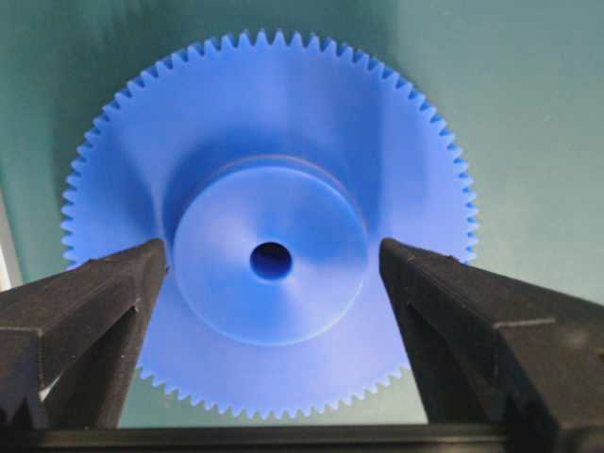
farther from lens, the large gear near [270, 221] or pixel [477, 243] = Pixel [477, 243]
